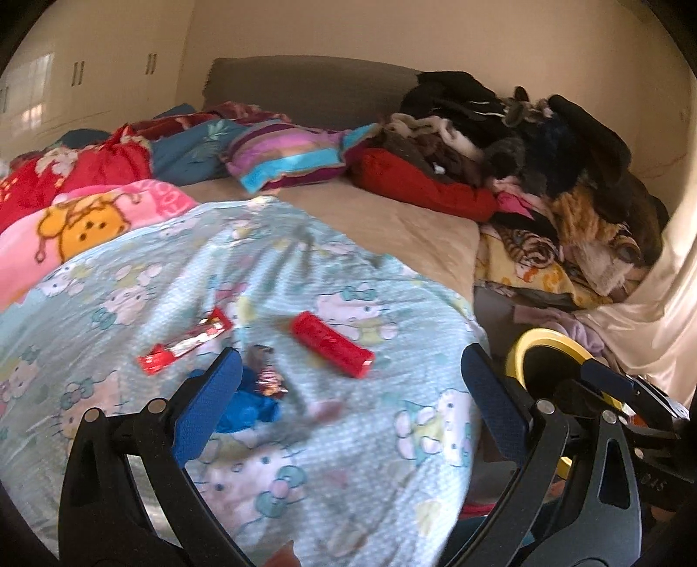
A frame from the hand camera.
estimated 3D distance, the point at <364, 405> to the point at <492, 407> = 18 centimeters
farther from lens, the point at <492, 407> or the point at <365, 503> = The point at <365, 503>
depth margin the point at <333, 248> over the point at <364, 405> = 24 centimeters
